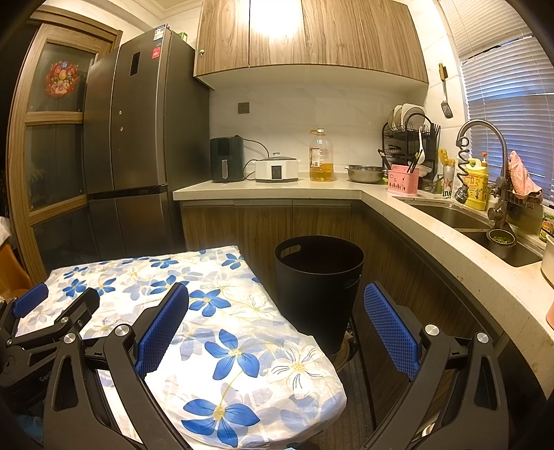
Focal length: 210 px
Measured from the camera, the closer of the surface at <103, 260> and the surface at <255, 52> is the surface at <255, 52>.
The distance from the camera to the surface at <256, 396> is 9.2 inches.
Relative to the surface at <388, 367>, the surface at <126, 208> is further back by 18.9 inches.
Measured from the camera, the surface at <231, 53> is 38.9 inches away.
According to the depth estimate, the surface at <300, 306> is 17.9 inches from the camera.
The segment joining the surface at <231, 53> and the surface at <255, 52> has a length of 6.0 inches.
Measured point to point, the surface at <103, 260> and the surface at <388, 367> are 68.5 inches apart.
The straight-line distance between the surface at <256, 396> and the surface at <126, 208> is 46.2 inches.
